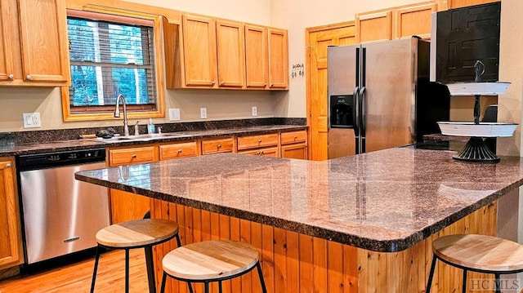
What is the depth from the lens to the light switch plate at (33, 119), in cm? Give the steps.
Opposite edges: (23, 120), (41, 120)
True size across the view ≈ 14.8 cm
Size in pixels = 41 - 23 = 18 px
Focal length ≈ 410 px
Depth = focal length · true size / size in pixels = 410 · 14.8 / 18 = 337.1 cm
